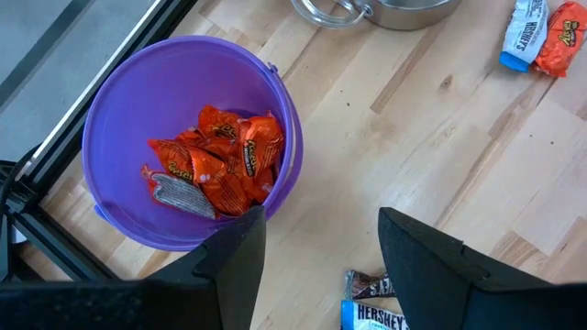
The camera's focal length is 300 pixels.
Shift needed to aim at the orange-wrapped candy at pixel (567, 26), excluding any forward motion? Answer: Correction is 247 millimeters right and 86 millimeters up.
Find the depth of the orange-wrapped candy at pixel (567, 26). Answer: Roughly 280 millimeters.
What move in the plane at right angles to the fingers makes the tool tip face the dark brown candy bar head-on? Answer: Go 53 millimeters right and 141 millimeters down.
The dark brown candy bar: still ahead of the fingertips after they advance 300 millimeters in the direction they face? Reply YES or NO. Answer: NO.
